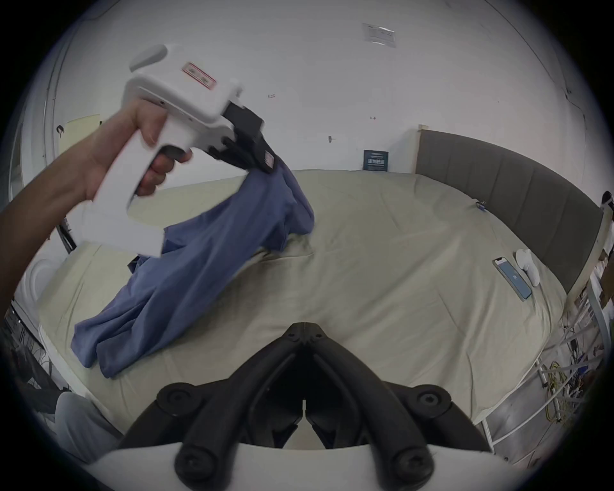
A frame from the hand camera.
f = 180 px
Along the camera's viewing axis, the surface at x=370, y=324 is 22.8 cm out.
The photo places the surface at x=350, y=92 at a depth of 79.6 cm.
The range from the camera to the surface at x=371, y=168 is 107.8 cm.
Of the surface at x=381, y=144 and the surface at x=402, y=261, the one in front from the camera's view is the surface at x=402, y=261.
